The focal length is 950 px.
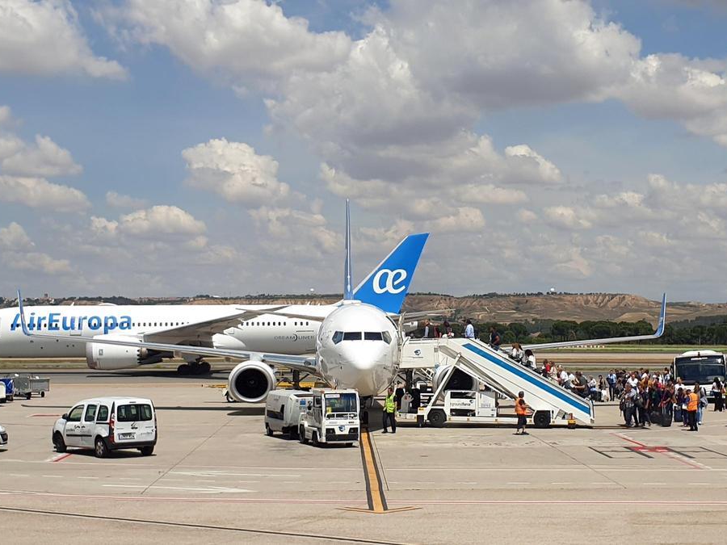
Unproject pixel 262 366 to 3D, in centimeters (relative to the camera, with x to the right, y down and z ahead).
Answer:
(-434, 402, 4108)

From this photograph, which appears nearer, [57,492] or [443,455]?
[57,492]

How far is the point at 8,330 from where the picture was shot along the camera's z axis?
70670mm

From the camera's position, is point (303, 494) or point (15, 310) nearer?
point (303, 494)

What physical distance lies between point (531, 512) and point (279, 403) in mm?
16829

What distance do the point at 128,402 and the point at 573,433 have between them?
631 inches

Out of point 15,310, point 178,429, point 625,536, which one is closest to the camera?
point 625,536

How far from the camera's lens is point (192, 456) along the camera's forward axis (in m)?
28.2

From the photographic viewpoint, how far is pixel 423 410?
36.9 meters

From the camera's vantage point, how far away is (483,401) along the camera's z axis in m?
36.7

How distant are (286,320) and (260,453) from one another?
134ft

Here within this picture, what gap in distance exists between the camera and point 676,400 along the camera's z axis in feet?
131

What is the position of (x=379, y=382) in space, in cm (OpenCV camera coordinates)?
(58, 399, 3469)

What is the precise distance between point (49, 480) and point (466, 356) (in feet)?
61.5

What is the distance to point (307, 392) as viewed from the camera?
112 feet

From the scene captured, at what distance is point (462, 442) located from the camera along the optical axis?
31.7m

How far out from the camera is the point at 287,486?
22.1 metres

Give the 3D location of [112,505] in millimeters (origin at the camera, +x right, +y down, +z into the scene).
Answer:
(-5041, 4682, 19385)

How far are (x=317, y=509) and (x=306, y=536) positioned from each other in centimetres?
295

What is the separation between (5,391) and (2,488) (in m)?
29.2

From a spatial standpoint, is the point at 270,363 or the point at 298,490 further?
the point at 270,363

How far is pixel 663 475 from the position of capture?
23.7 meters

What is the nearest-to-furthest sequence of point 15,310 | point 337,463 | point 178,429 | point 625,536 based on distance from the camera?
point 625,536 < point 337,463 < point 178,429 < point 15,310
